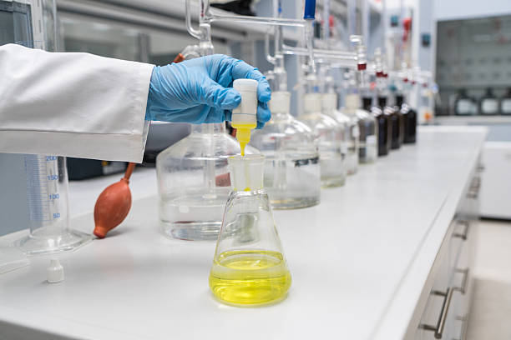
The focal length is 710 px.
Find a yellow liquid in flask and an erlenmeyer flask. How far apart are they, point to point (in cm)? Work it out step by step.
Yellow liquid in flask: pixel (250, 277), depth ≈ 71.6 cm
Erlenmeyer flask: pixel (248, 242), depth ≈ 75.0 cm
Difference across the image ≈ 3.2 cm
Depth difference = 75.0 - 71.6 = 3.4 cm
Distance = √(difference across the image² + depth difference²) = √(3.2² + 3.4²) = 4.7 cm
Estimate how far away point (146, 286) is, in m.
0.779
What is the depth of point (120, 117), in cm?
78.5
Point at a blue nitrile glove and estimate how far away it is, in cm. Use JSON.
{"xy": [202, 91], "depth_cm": 78.4}
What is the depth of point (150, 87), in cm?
80.0
